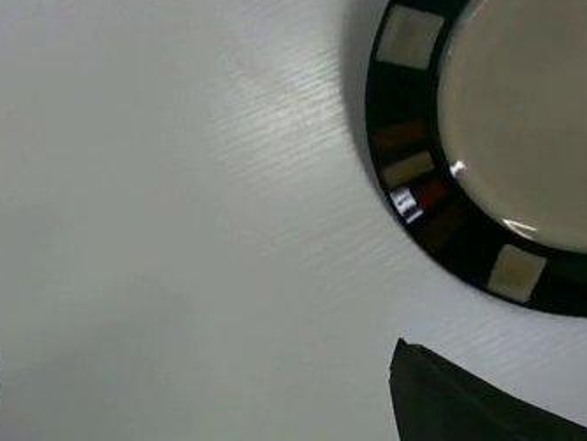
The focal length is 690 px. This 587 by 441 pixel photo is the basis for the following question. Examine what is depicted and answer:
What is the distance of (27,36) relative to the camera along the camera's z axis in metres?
0.33

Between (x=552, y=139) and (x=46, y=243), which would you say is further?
(x=552, y=139)

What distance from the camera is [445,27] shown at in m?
0.35

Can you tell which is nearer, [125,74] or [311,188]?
[125,74]

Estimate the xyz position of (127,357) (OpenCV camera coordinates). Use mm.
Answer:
(-85, 70, 344)

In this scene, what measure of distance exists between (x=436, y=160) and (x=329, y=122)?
0.06 m

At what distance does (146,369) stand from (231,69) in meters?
0.16

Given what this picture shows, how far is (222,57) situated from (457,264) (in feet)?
0.53

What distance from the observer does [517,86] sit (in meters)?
0.36

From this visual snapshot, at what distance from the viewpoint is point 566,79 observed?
0.37 metres

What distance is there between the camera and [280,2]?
0.35m

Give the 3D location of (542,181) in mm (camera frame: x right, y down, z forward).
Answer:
(127, -19, 370)

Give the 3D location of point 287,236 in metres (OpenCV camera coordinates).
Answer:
(-0.004, 0.008, 0.356)

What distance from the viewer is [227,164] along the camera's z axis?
0.35 meters

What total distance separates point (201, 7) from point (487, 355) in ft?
0.77

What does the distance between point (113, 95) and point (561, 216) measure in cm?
23.7

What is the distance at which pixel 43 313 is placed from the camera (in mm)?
334

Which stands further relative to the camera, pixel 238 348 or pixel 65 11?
pixel 238 348

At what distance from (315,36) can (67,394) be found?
220mm

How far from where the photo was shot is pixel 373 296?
0.37 meters

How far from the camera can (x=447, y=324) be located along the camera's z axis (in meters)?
0.38
